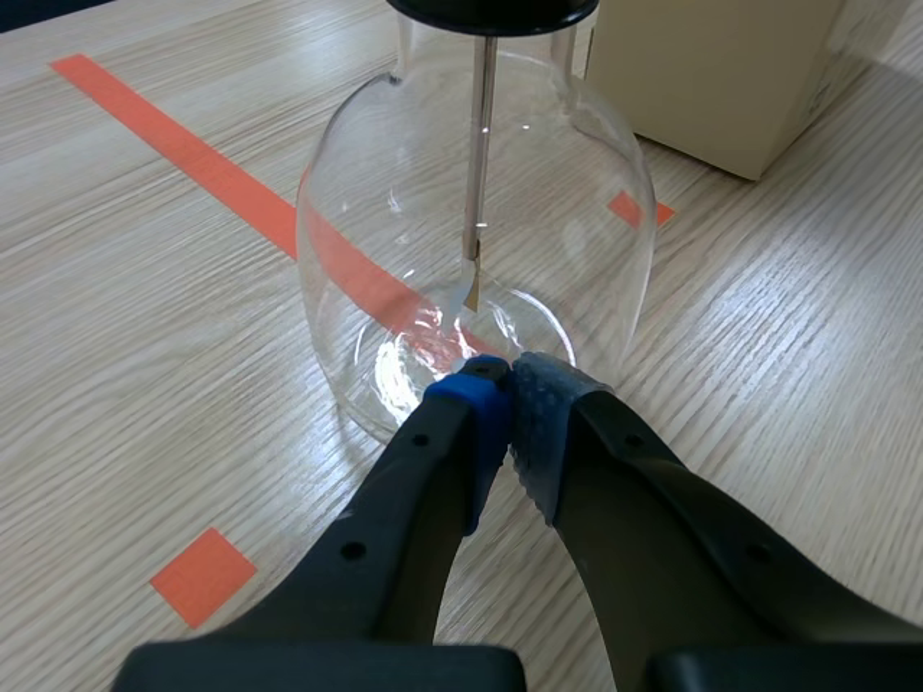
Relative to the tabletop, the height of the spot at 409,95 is 10.0 centimetres.
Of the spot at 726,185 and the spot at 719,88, the spot at 726,185 is lower.
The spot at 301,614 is 9.2 centimetres above the tabletop.
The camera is 15.5 centimetres above the tabletop.
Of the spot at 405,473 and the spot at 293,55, the spot at 405,473 is higher.
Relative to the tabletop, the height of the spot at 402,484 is 8.2 centimetres.
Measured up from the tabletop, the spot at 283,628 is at 9.3 centimetres.
